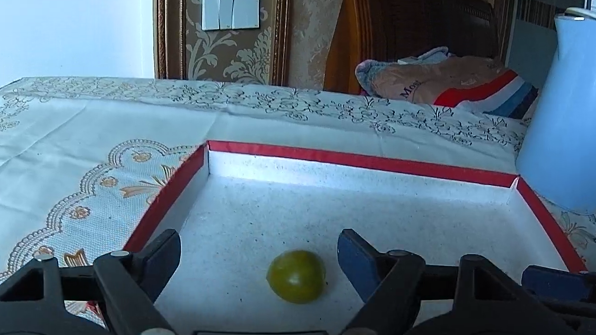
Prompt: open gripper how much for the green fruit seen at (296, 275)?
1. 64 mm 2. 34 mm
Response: 2.

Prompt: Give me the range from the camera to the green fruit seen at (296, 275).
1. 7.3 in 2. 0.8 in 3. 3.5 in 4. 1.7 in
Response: 1.

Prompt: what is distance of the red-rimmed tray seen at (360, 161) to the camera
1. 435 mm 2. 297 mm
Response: 2.

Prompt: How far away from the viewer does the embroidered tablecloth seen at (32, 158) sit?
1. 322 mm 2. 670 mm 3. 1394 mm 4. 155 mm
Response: 1.

